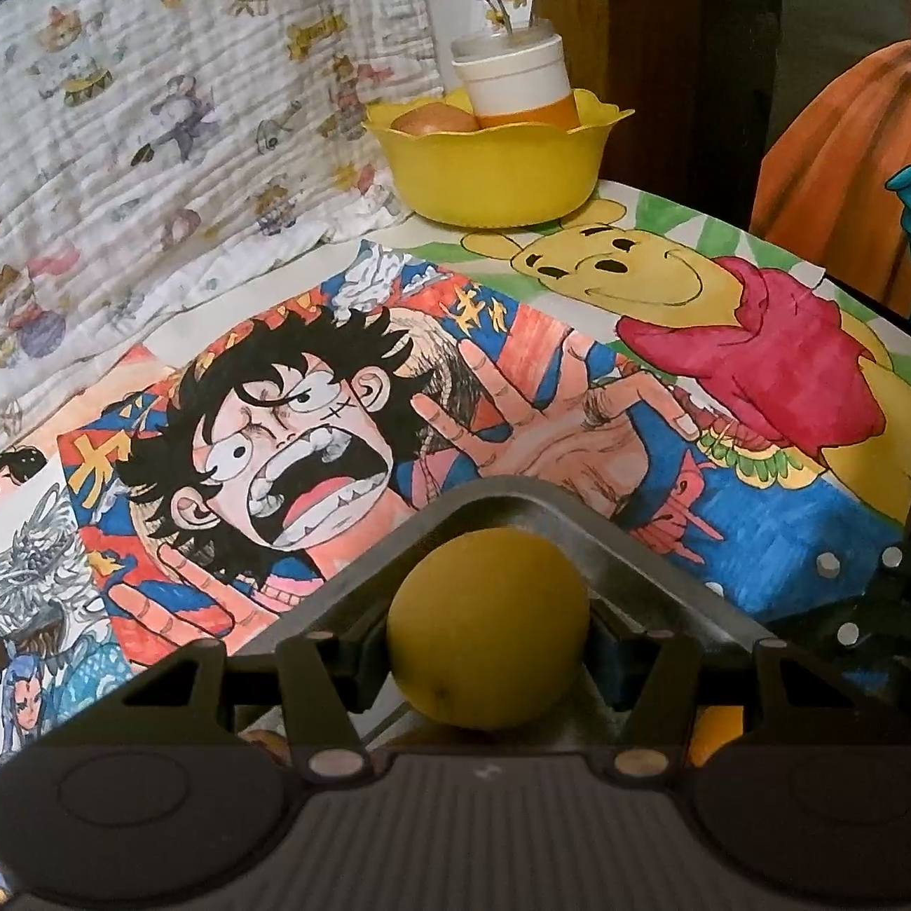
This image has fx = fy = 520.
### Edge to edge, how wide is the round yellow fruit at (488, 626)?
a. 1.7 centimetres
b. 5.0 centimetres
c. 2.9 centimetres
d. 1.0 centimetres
b

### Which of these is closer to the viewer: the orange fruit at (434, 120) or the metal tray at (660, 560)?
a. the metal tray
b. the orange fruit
a

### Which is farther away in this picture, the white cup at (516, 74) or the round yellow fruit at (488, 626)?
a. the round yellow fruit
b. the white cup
b

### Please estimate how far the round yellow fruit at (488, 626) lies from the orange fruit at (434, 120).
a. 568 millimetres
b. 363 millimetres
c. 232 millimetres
b

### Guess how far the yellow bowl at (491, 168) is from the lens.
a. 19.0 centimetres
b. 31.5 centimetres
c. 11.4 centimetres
b

